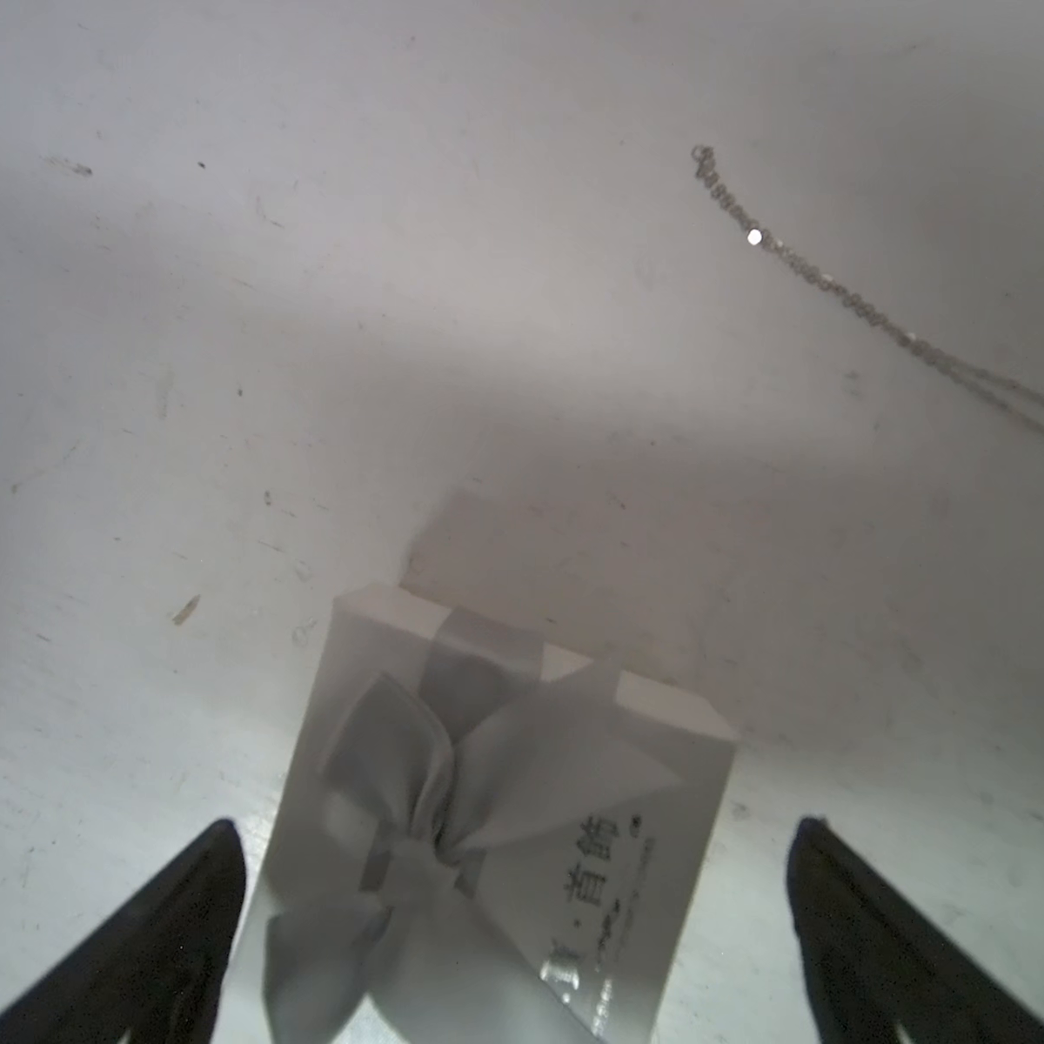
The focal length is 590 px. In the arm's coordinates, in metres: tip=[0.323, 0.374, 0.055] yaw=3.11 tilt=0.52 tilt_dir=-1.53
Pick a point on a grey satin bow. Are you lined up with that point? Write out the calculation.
Grey satin bow: pixel (499, 813)
Where the gripper would land: (521, 836)
Error right in the image ~ -0.004 m
Error up in the image ~ 0.004 m
Image right, in the arm's axes = (cos(yaw), sin(yaw)) = (cos(3.11), sin(3.11)) = (-1.000, 0.032)
Image up, in the arm's axes = (-sin(yaw), cos(yaw)) = (-0.032, -1.000)
Move = error right * image right + error up * image up = -0.004 * (-1.000, 0.032) + 0.004 * (-0.032, -1.000) = (0.004, -0.004) m
Target = tip + move = (0.323, 0.374) + (0.004, -0.004) = (0.327, 0.370) m
Distance to move = sqrt(0.004**2 + (-0.004)**2) = 0.006 m
Lined up (within 0.02 m)? 0.006 < 0.02, so yes
